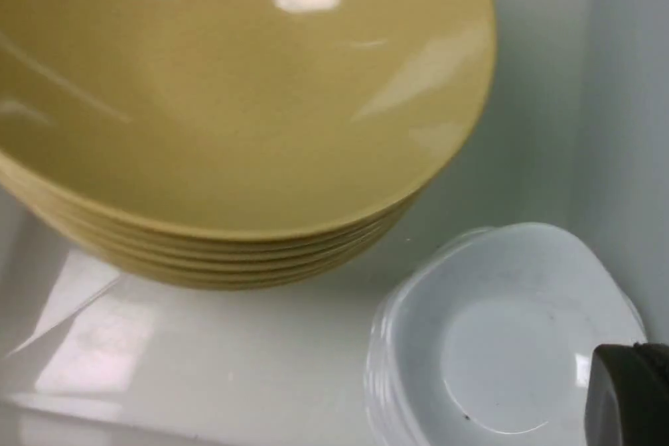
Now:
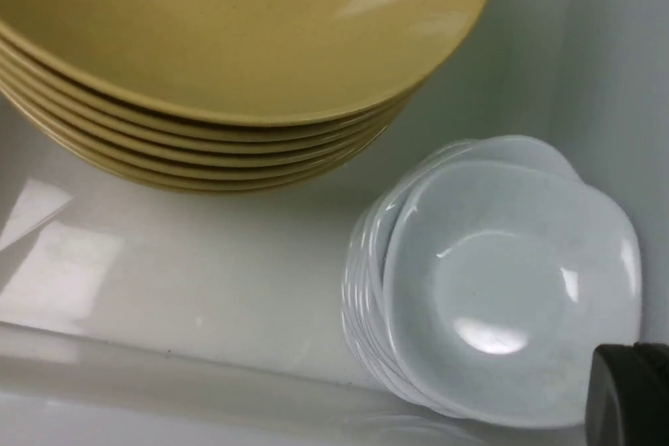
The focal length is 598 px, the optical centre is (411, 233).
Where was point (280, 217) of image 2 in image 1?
[303, 300]
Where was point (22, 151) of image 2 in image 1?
[61, 245]
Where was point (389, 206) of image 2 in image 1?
[402, 295]
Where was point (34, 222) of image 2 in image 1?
[69, 312]
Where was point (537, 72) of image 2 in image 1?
[556, 147]
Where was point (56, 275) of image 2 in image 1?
[89, 363]
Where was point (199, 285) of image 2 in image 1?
[223, 369]
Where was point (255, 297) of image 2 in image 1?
[278, 380]
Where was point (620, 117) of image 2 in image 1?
[639, 194]
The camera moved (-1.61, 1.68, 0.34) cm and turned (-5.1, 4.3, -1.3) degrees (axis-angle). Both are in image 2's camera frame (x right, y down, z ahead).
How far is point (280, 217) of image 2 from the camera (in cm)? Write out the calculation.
Same point in image 1: (303, 300)
Lens distortion: small
Without the rotation = (303, 300) rotated by (5.1, -4.3, 1.3) degrees = (256, 244)
Disparity in y = 244 − 217 = 27 px
Pixels from centre = 244 − 233 = 11 px
Depth = (focal length × move down − pixels from centre × move ahead) / disparity = (598 × 1.68 − 11 × 0.34) / 27 = (1004.64 − 3.74) / 27 = 1000.9 / 27 = 37.1 cm
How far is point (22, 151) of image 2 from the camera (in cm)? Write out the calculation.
Same point in image 1: (61, 245)
Lens distortion: small
Without the rotation = (61, 245) rotated by (5.1, -4.3, 1.3) degrees = (-3, 182)
Disparity in y = 182 − 151 = 31 px
Pixels from centre = 182 − 233 = -51 px
Depth = (focal length × move down − pixels from centre × move ahead) / disparity = (598 × 1.68 − (-51) × 0.34) / 31 = (1004.64 − (-17.34)) / 31 = 1021.98 / 31 = 33.0 cm
